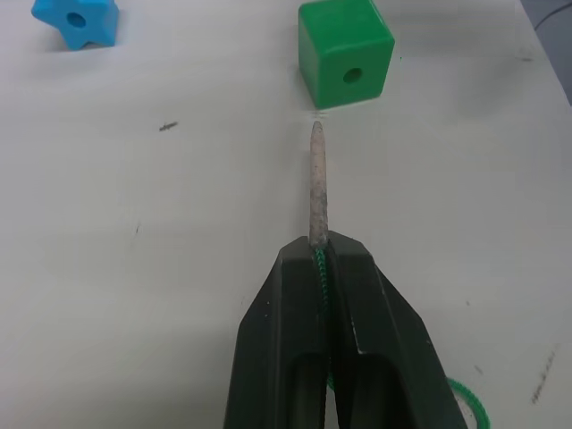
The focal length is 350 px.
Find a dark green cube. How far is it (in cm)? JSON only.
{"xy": [344, 65], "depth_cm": 12.8}
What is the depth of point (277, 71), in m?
0.157
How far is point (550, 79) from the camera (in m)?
0.148
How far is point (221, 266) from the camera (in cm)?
11.4
